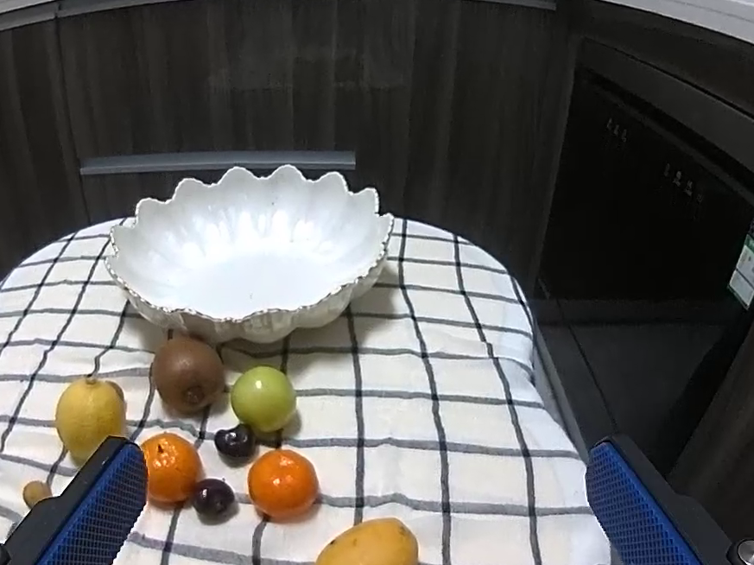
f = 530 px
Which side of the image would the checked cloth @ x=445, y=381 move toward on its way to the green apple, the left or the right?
left
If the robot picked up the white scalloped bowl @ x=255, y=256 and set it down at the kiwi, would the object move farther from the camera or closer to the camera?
closer
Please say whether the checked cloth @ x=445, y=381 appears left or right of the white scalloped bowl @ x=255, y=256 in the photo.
right
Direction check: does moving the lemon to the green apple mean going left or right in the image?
right
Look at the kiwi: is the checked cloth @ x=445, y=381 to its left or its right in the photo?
right
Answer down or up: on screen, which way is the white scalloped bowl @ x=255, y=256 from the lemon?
up
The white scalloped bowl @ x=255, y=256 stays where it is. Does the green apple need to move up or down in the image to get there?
up
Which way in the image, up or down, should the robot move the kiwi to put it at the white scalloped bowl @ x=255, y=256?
up
